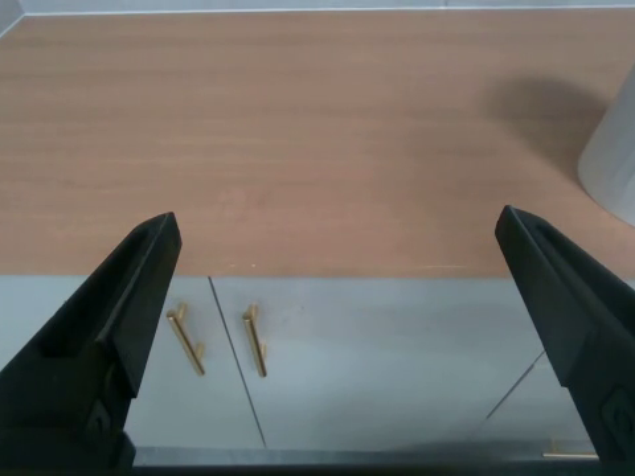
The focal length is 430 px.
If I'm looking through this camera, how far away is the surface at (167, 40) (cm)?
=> around 70 cm
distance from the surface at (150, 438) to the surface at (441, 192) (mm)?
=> around 948 mm
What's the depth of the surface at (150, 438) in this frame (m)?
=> around 1.03 m
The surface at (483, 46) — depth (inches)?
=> around 28 in
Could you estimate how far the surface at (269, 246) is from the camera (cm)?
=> around 42 cm
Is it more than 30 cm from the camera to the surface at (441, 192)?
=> yes
